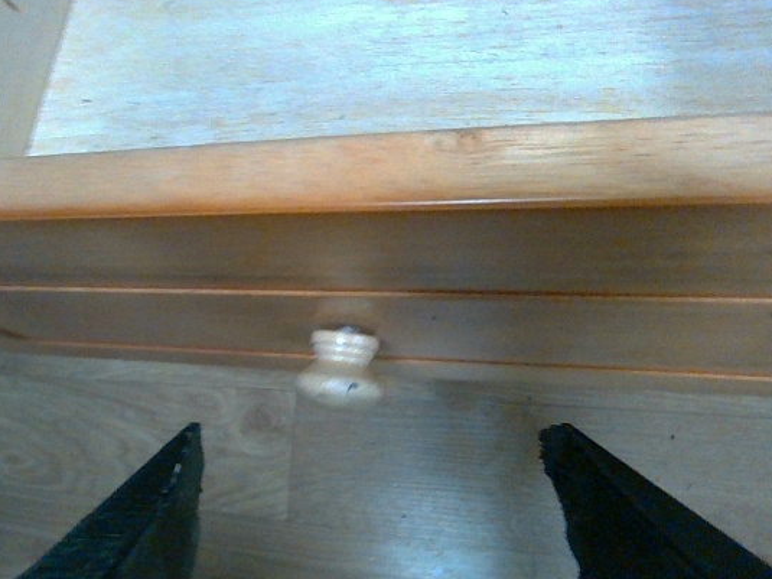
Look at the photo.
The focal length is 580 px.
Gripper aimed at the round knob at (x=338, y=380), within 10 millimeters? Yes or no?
No.
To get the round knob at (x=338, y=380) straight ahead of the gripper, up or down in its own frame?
Down.
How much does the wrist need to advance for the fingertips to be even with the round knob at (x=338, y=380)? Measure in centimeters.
4.3 centimeters.
